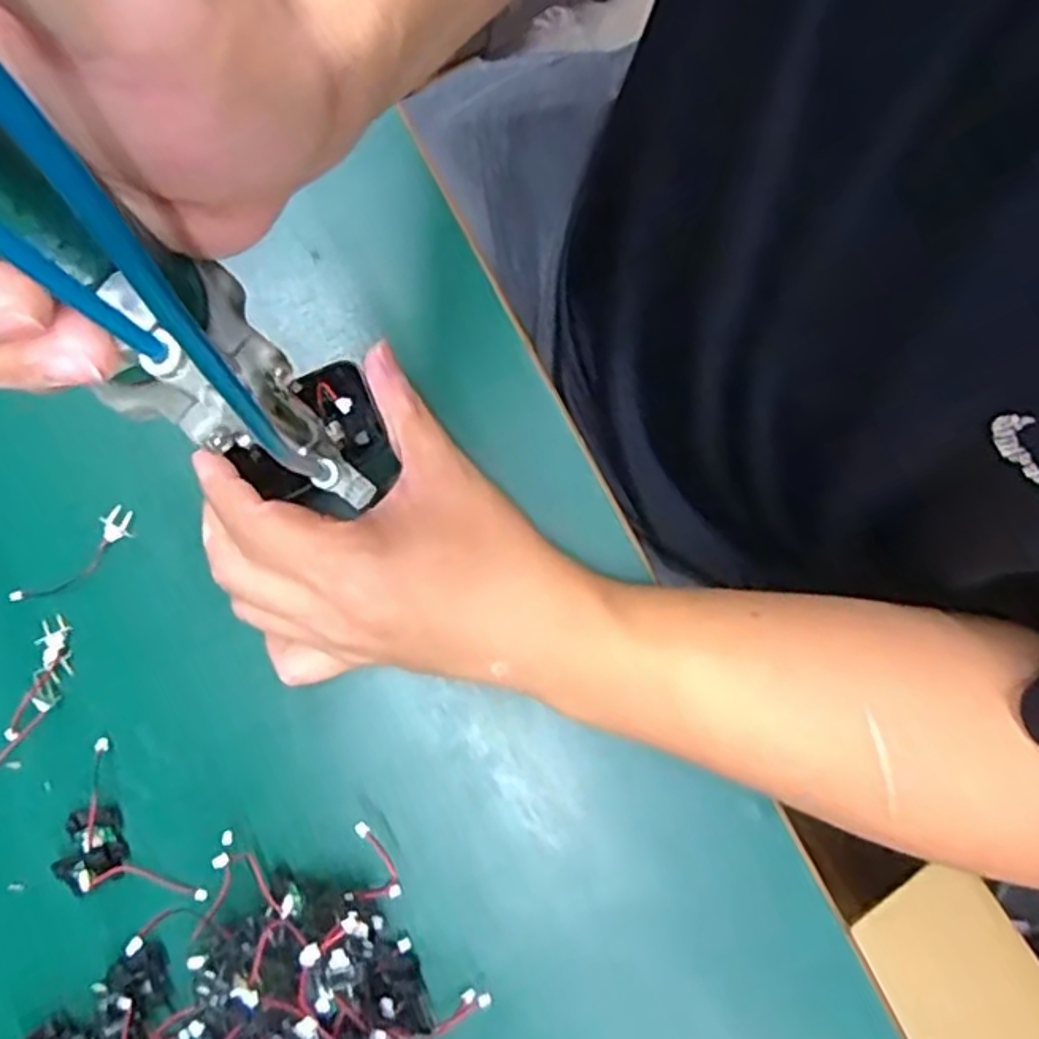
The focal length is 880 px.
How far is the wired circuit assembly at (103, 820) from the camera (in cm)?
37.3
